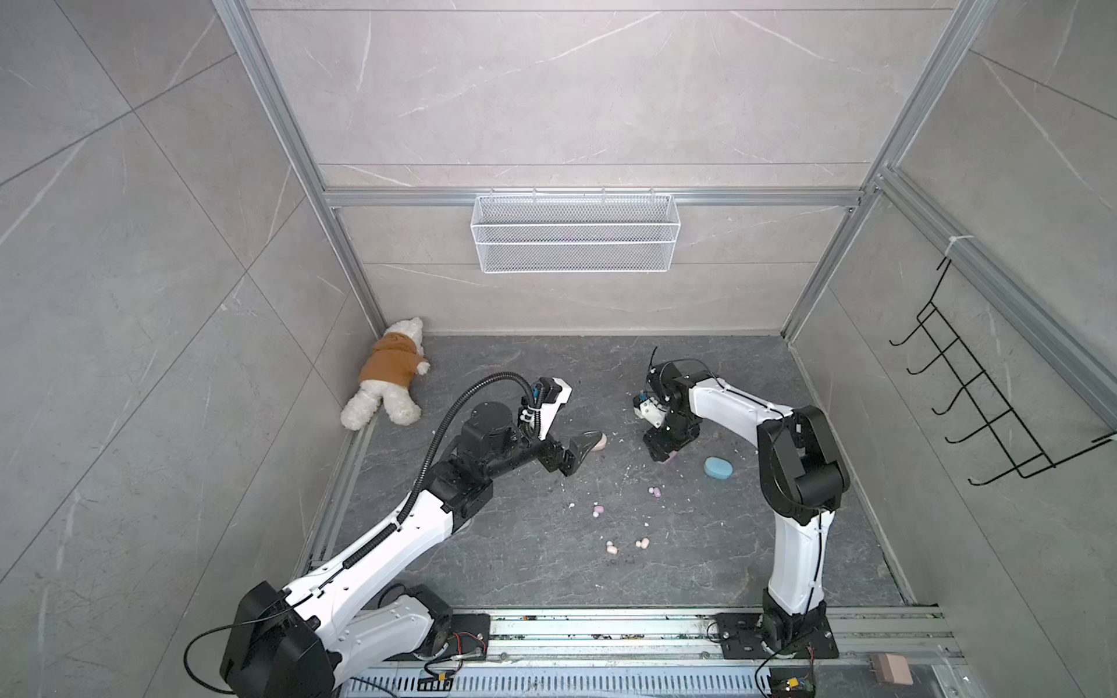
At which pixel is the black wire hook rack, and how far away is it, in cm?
(931, 318), 78.5 cm
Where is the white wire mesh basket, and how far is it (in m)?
(652, 222), 0.941 m
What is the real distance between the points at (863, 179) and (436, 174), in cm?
92.6
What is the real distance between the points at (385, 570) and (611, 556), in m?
0.49
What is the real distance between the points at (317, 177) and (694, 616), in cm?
116.0
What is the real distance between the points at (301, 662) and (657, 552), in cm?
64.0
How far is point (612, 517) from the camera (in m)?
0.89
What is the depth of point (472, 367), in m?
1.16
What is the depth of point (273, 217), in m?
0.81
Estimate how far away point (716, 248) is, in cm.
105.6
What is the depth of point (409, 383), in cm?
107.1
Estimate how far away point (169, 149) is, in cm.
59.5
